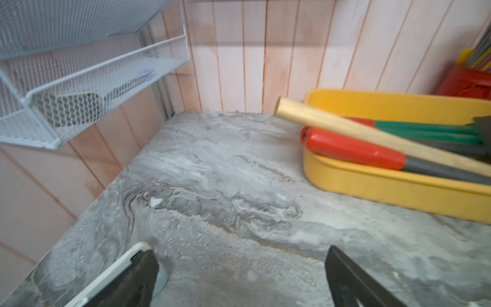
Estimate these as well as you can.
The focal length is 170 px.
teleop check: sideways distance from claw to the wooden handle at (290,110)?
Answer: right by 5.9 centimeters
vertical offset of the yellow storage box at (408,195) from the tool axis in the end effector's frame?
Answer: down by 5.7 centimeters
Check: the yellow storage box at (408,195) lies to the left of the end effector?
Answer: no
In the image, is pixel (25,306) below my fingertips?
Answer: yes
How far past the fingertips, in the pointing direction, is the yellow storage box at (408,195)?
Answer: 11.9 centimeters
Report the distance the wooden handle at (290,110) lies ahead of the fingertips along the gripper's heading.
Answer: 14.6 centimeters
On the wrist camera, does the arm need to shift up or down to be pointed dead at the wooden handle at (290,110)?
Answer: up
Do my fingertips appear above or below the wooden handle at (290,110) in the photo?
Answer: below
